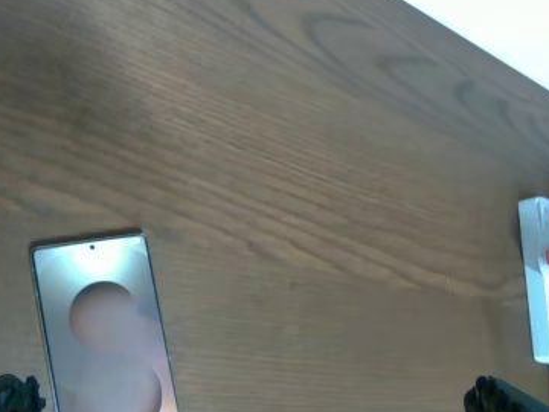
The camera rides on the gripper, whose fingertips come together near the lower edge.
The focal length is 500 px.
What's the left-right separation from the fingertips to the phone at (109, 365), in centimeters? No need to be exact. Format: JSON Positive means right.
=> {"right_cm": -9}
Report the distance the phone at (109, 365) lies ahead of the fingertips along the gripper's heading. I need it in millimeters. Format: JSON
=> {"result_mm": 181}
